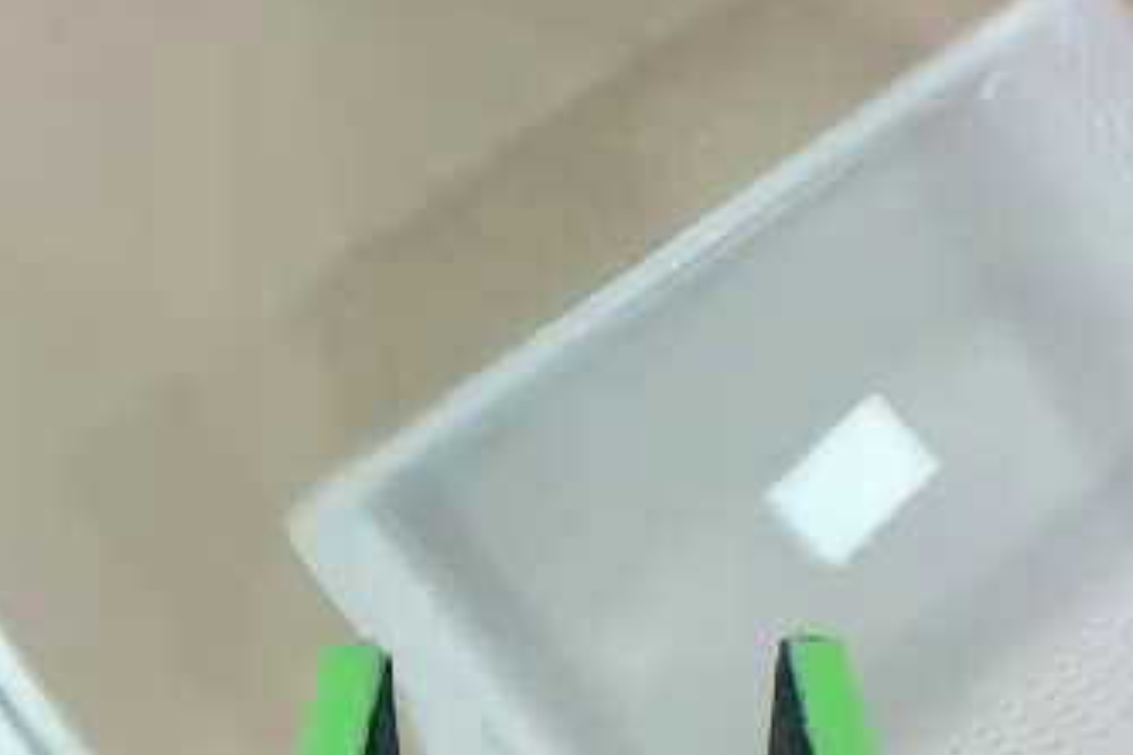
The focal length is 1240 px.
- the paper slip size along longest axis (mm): 53
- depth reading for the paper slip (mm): 409
